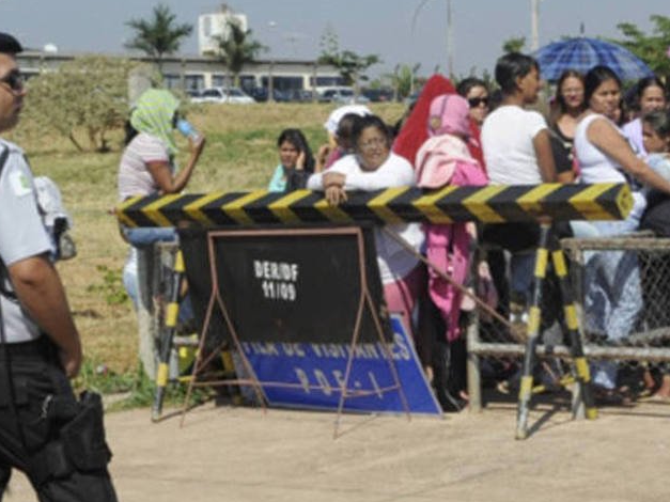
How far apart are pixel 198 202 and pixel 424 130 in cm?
151

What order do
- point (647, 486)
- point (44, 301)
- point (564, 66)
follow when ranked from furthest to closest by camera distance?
1. point (564, 66)
2. point (647, 486)
3. point (44, 301)

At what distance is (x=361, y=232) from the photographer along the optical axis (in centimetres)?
933

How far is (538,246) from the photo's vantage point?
945 centimetres

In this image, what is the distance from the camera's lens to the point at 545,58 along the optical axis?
16552 millimetres

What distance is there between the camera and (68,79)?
2137 inches

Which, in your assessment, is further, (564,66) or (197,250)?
(564,66)

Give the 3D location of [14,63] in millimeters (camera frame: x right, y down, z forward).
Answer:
(-979, -572, 5214)

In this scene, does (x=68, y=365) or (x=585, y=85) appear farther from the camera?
(x=585, y=85)

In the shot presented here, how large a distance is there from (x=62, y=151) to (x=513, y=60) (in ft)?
154

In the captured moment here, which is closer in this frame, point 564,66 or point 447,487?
point 447,487

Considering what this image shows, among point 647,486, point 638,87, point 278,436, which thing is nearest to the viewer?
point 647,486

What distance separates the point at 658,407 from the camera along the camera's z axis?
374 inches

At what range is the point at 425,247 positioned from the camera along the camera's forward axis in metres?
9.43

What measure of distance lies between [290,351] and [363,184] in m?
1.09

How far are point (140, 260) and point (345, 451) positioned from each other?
104 inches

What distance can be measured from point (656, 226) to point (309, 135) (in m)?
42.9

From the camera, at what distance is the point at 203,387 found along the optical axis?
10.5 metres

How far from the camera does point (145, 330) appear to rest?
1095cm

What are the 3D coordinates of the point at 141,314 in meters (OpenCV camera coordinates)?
(-1.24, 0.41, 10.93)

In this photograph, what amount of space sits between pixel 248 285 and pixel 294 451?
1335mm

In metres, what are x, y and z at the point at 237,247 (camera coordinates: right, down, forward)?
(-0.56, -0.02, 9.90)

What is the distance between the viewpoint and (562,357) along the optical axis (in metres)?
9.13
